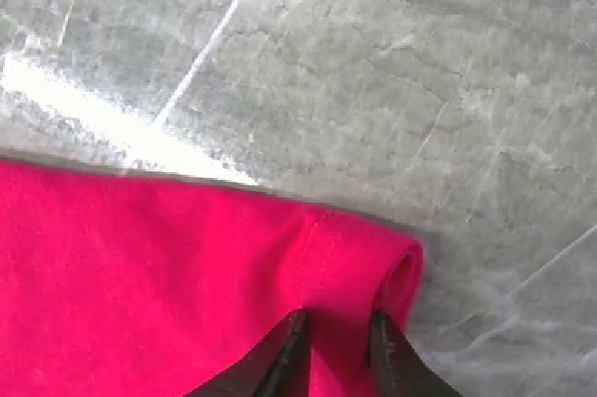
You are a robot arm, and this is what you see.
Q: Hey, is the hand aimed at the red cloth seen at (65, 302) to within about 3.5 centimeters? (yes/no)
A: No.
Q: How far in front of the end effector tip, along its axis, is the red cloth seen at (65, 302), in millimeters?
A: 16
